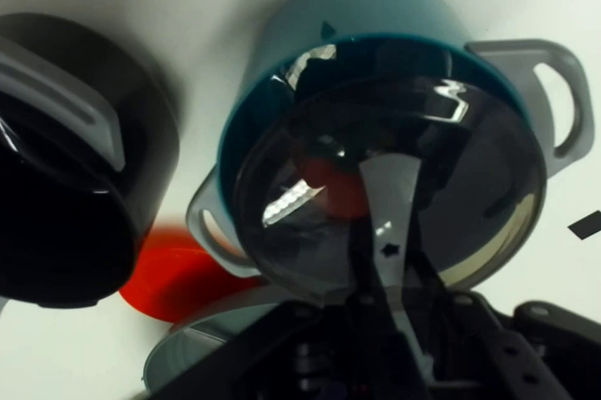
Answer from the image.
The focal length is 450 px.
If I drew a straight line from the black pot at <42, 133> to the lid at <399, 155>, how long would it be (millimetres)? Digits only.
117
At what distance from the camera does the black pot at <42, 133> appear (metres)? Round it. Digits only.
0.15
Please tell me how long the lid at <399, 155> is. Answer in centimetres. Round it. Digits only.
11
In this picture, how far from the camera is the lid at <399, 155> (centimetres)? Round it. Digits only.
15
